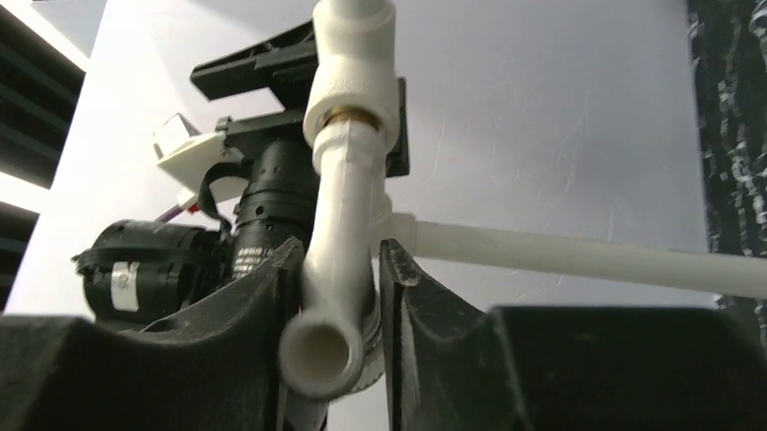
### Say whether the pipe at pixel (702, 272) is less than 400 mm from the pincer tips. Write 1 for yes and 0 for no.
1

### Work out how far the white fitting at pixel (322, 339) is from the camera's viewpoint. In millimeters, please. Roughly is fine.
About 105 mm

